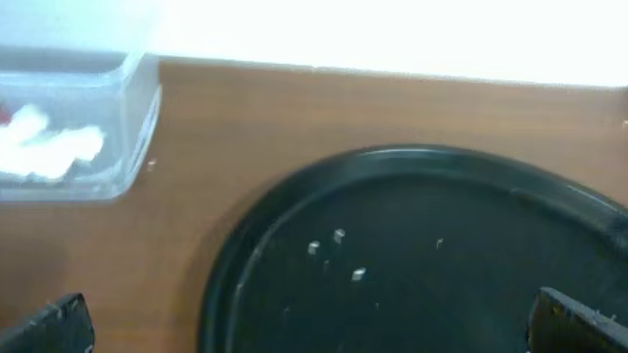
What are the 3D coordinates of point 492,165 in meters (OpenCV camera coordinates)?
(0.164, -0.010, 0.412)

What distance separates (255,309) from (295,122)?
0.780 feet

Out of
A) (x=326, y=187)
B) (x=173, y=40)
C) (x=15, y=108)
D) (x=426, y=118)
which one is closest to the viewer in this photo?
(x=15, y=108)

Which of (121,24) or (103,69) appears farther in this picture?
(121,24)

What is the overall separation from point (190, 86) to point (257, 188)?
0.197 m

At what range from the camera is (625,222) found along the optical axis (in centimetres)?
36.9

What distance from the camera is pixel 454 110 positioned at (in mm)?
530

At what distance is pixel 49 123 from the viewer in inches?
12.93

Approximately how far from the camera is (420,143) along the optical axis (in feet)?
1.528

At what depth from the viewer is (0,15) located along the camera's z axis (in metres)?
0.523

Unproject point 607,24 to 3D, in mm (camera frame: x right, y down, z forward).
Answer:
(387, -201, 580)

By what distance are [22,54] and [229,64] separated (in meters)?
0.254

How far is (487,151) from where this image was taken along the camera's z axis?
46.7cm

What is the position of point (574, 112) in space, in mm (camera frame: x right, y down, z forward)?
(328, -80, 561)

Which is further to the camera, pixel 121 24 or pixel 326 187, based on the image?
pixel 121 24

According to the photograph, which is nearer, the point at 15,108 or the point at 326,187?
the point at 15,108

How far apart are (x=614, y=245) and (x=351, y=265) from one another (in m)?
0.222

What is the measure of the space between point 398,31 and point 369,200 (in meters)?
0.288

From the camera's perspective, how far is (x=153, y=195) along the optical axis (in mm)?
359

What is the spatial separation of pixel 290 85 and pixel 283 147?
0.443 ft

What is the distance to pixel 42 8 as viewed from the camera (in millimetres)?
521

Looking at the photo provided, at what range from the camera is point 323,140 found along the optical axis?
449 mm

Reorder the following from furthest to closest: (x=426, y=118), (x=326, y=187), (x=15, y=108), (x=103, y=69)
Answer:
(x=426, y=118)
(x=103, y=69)
(x=326, y=187)
(x=15, y=108)
